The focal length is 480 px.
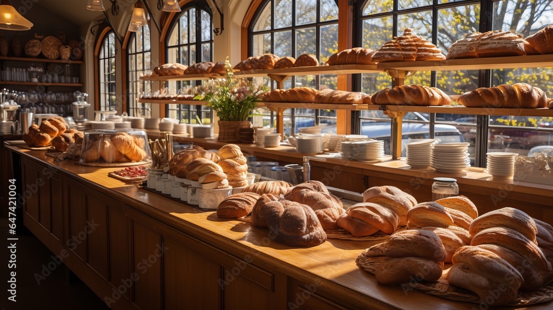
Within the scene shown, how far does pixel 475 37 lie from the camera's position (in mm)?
3053

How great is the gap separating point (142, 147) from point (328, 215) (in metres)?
2.25

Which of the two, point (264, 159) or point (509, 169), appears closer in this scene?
point (509, 169)

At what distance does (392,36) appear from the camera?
14.6ft

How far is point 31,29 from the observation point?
10.5m

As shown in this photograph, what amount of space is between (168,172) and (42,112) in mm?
9395

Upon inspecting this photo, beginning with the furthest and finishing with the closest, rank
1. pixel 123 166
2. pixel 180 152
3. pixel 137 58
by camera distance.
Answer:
1. pixel 137 58
2. pixel 123 166
3. pixel 180 152

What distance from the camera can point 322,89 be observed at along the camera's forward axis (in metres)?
4.77

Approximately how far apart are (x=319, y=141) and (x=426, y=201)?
3.89 ft

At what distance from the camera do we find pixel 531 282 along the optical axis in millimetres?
1137

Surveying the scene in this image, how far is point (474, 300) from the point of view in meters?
1.09

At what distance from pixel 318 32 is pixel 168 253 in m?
3.63

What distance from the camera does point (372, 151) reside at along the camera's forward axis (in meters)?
3.62

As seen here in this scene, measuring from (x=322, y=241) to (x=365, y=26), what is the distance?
3.55 m

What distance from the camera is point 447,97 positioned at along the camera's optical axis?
3.42 m

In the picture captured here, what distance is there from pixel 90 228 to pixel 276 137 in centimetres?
196

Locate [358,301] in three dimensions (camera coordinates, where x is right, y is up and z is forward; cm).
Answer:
(20, -36, 118)

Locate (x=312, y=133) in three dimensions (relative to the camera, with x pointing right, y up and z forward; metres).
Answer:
(0.33, 0.20, 4.49)

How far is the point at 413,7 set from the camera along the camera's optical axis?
4.21 meters

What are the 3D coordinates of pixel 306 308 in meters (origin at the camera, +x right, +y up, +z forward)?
(0.09, -0.45, 1.41)

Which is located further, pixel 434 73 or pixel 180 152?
pixel 434 73

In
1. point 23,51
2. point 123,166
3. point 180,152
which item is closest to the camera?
point 180,152

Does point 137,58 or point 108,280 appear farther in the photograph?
point 137,58
